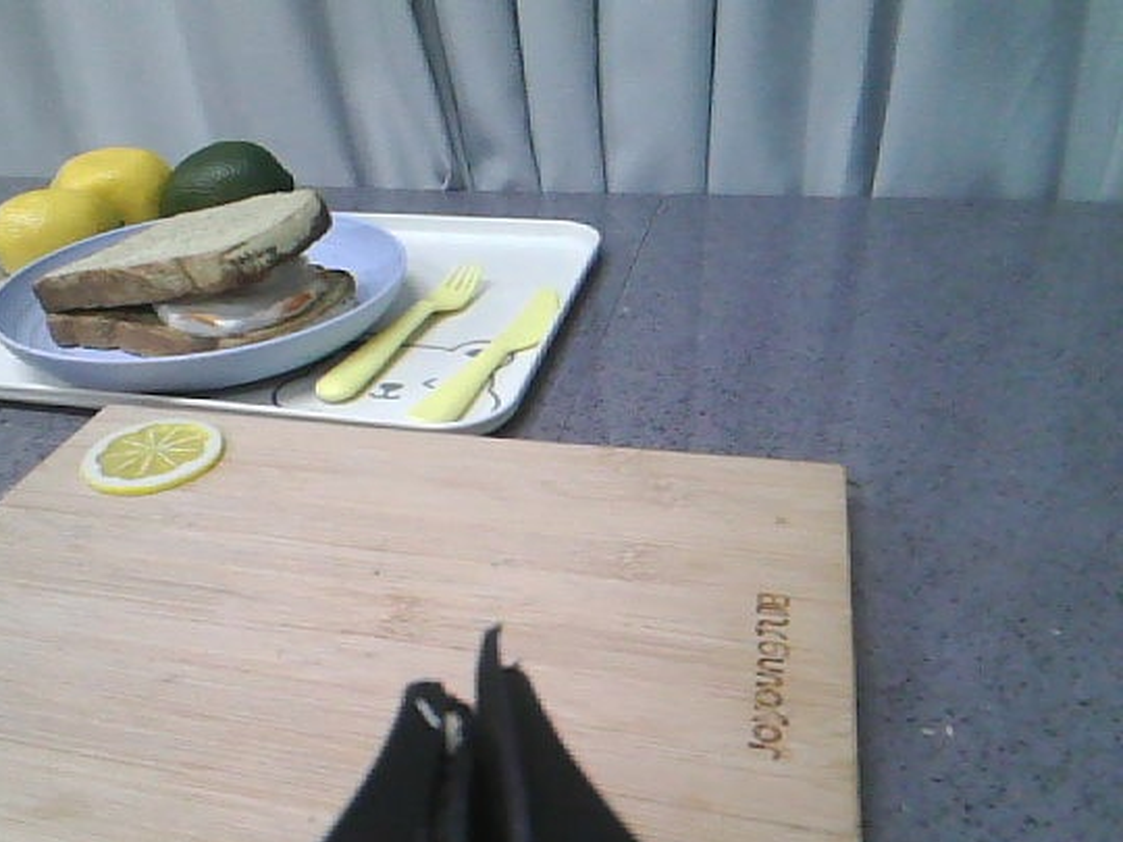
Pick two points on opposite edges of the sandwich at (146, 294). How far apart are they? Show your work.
Physical size ≈ 13.7 cm
Opposite edges: (48, 318), (304, 258)
Size in pixels = sqrt((304 - 48)^2 + (318 - 258)^2) = 263 px
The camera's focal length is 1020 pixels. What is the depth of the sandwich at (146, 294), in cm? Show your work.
Depth = focal length * physical size / size in pixels = 1020 * 13.7 / 263 = 53.1 cm
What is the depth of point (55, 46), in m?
0.820
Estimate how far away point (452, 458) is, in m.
0.423
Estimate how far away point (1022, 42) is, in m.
0.630
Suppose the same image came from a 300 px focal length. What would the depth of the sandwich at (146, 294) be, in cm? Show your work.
Depth = focal length * physical size / size in pixels = 300 * 13.7 / 263 = 15.6 cm
